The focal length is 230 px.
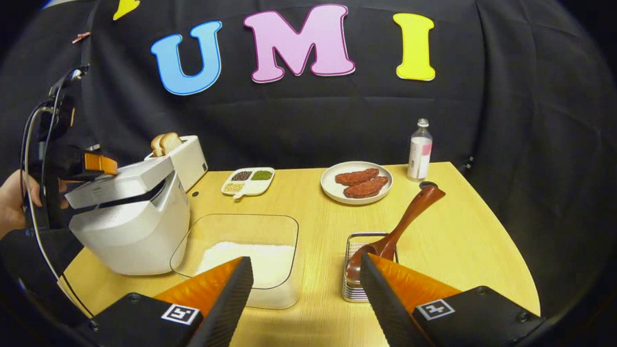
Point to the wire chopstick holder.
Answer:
(356, 293)

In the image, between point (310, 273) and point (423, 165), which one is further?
point (423, 165)

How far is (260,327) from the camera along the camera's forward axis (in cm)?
24.8

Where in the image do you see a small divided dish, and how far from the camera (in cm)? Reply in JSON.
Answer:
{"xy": [247, 181], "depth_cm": 68.0}

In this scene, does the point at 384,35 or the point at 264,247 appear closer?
the point at 264,247

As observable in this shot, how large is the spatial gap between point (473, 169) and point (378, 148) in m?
0.508

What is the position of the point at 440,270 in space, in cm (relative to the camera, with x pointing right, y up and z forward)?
(23.2, -19.7, 30.0)

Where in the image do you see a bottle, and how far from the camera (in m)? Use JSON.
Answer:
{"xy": [420, 151], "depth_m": 0.543}

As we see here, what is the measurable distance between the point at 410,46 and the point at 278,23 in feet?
1.572

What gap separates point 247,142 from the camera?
2.668 ft

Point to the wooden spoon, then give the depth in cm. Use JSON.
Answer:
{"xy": [405, 221], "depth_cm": 26.9}

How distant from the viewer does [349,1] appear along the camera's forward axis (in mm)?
531

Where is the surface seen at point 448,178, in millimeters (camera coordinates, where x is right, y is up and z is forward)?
(422, -22, 569)

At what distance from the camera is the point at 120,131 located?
69.6 centimetres

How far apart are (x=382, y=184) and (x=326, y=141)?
1.030ft

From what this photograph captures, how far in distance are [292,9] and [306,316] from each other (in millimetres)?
924

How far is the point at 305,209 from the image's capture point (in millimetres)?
540

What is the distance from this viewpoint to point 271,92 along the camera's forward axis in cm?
71.2

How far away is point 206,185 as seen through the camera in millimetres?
704

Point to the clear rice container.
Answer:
[244,248]

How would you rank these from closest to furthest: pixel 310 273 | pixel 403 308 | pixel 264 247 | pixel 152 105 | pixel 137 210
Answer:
pixel 403 308, pixel 137 210, pixel 310 273, pixel 264 247, pixel 152 105

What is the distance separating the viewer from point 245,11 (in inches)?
21.52

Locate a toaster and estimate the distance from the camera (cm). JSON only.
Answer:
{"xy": [180, 157], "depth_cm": 63.4}
